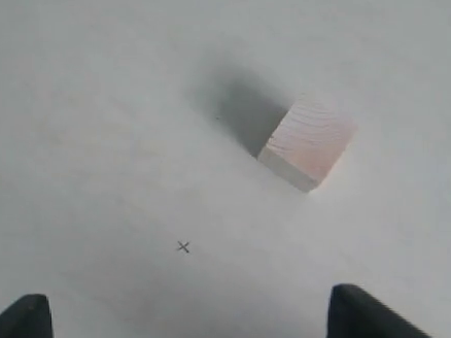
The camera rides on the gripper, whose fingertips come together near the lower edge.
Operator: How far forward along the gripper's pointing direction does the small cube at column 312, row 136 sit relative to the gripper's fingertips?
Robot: 17.6 cm
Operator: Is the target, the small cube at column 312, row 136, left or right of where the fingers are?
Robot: Right
